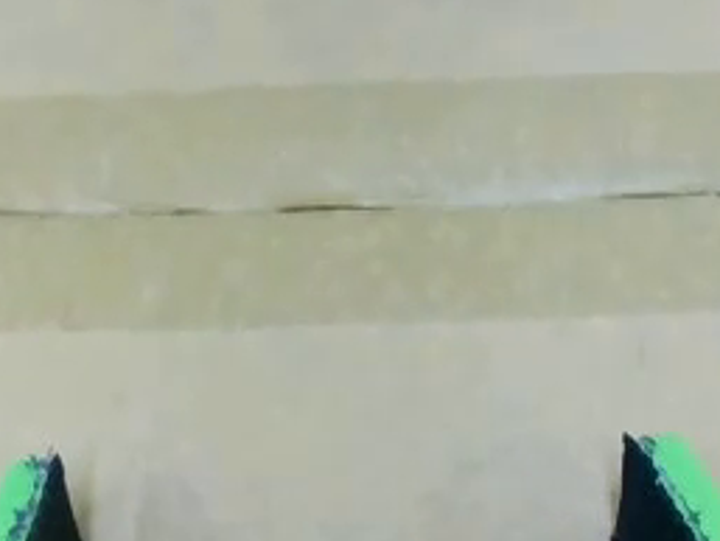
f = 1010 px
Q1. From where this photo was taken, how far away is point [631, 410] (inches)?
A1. 6.3

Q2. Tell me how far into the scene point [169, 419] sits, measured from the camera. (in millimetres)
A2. 167

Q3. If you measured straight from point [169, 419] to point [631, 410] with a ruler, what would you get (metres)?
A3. 0.075

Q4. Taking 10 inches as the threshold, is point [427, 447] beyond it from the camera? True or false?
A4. False

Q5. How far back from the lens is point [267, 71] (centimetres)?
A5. 19.3

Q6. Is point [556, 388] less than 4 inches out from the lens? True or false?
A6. False

